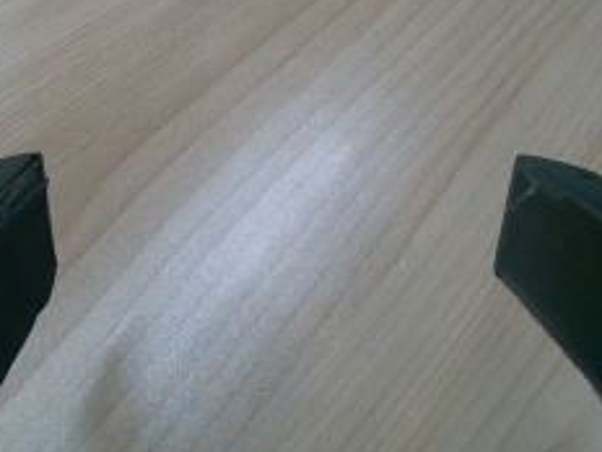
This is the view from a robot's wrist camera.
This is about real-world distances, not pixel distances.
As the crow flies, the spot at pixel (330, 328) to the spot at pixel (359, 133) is 6 centimetres.
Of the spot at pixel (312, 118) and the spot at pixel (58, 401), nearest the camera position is the spot at pixel (58, 401).
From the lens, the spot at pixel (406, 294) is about 15 centimetres away.
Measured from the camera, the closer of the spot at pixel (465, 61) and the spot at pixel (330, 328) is the spot at pixel (330, 328).
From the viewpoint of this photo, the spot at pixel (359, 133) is 17 centimetres away.
